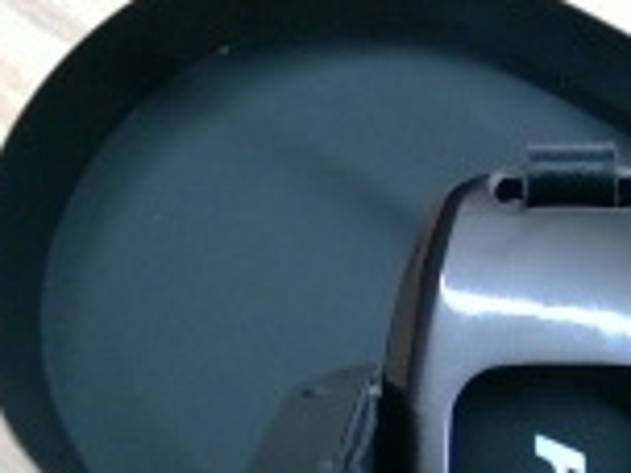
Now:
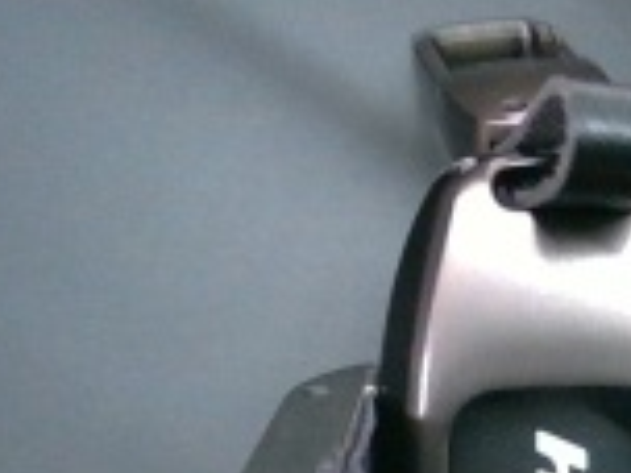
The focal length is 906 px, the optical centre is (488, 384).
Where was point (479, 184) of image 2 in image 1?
moved
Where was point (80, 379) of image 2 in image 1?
hidden
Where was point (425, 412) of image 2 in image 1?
moved
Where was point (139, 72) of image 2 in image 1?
[380, 258]
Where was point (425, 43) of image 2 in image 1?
hidden
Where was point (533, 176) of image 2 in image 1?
on the gripper
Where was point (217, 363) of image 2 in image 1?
hidden
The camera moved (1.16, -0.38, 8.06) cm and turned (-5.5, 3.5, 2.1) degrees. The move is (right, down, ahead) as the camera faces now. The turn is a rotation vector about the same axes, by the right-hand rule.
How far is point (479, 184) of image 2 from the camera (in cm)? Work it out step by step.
Same point in image 1: it moved, so can't triangulate
Depth ≈ 8.8 cm
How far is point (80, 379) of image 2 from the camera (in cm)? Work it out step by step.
Same point in image 1: hidden, so can't triangulate
Depth ≈ 12.8 cm
